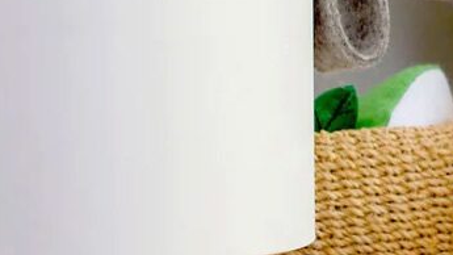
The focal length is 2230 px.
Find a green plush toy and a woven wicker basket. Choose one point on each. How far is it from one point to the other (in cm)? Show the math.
Green plush toy: at (389, 103), depth ≈ 107.6 cm
Woven wicker basket: at (398, 216), depth ≈ 103.0 cm
Offset in the image plane ≈ 5.2 cm
Depth offset = 107.6 - 103.0 = 4.6 cm
Total distance = √(offset in the image plane² + depth offset²) = √(5.2² + 4.6²) = 6.9 cm
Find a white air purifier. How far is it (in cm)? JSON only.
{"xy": [58, 11], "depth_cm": 86.7}
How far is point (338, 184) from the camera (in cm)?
102.4
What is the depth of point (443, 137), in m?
1.052
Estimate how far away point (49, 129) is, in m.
0.865
